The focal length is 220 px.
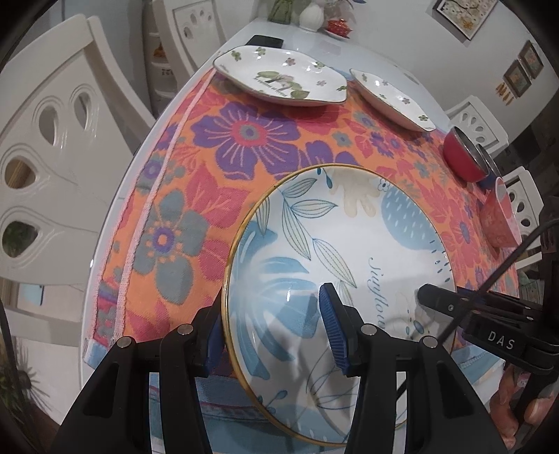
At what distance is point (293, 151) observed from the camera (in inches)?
8.10

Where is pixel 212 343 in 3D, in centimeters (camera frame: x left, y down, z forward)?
(2.6, 4.5, 7.6)

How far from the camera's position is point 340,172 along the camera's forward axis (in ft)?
0.499

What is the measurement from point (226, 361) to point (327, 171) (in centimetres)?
14.8

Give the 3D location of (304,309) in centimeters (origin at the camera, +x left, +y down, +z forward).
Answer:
(-1.7, 4.7, 12.7)

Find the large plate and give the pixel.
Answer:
[350, 251]

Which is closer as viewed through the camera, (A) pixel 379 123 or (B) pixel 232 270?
(B) pixel 232 270

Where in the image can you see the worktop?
[300,38]

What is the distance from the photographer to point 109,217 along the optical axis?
0.145 m

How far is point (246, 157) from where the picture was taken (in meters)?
0.188

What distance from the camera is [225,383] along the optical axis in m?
0.111

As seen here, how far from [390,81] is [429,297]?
2.069ft

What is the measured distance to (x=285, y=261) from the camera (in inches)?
5.19

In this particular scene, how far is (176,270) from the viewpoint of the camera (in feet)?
0.438

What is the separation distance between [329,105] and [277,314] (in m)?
0.283

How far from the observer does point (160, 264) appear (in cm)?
13.2

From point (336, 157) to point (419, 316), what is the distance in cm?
18.1

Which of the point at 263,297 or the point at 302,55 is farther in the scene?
the point at 302,55

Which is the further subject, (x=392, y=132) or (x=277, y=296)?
(x=392, y=132)
